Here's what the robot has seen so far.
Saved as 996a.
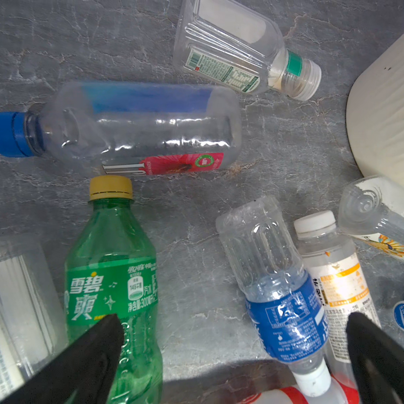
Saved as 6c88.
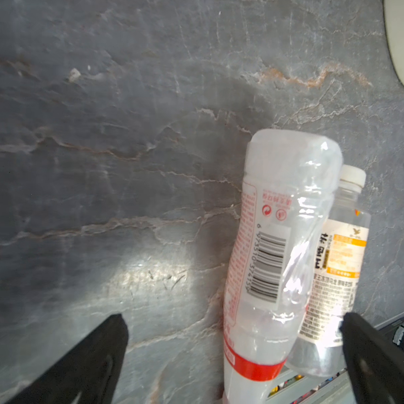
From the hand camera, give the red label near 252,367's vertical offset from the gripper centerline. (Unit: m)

down by 0.067 meters

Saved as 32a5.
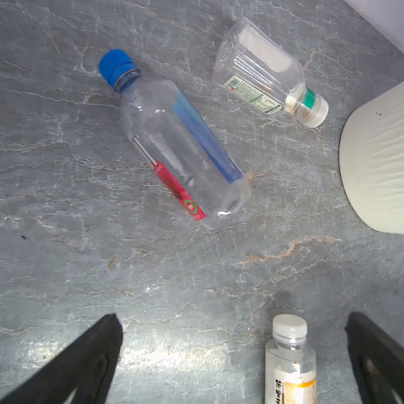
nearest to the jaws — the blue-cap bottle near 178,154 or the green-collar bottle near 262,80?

the blue-cap bottle

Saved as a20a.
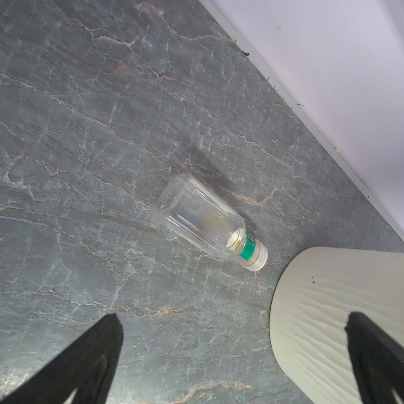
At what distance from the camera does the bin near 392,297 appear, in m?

0.240 meters

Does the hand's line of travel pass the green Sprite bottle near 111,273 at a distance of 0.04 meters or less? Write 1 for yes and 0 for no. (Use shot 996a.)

0

